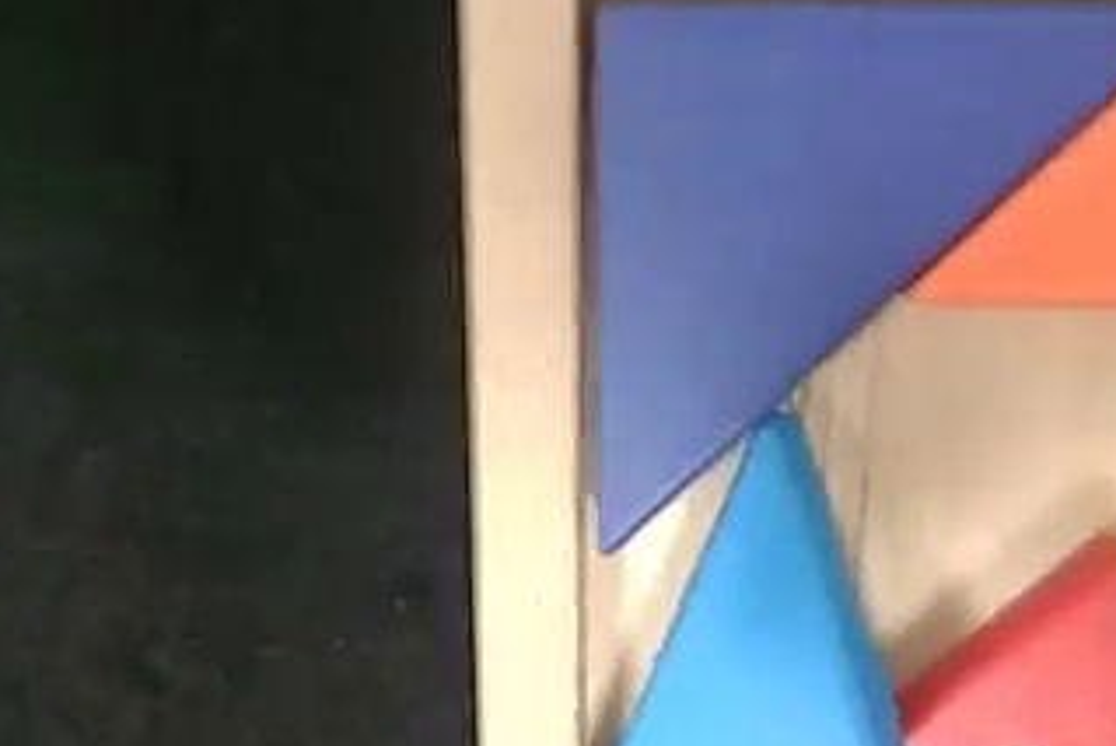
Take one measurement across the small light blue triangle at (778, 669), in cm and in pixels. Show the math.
True size ≈ 2.4 cm
Edge pixels: (672, 624), (897, 720)
Size in the image = sqrt((897 - 672)^2 + (720 - 624)^2) = 245 px
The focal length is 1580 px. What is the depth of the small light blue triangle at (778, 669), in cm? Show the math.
Depth = focal length * true size / size in the image = 1580 * 2.4 / 245 = 15.5 cm
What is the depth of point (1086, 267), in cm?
14.0
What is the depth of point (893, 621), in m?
0.156
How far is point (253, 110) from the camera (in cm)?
14.7
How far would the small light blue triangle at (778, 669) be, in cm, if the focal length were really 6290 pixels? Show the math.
Depth = focal length * true size / size in the image = 6290 * 2.4 / 245 = 61.6 cm
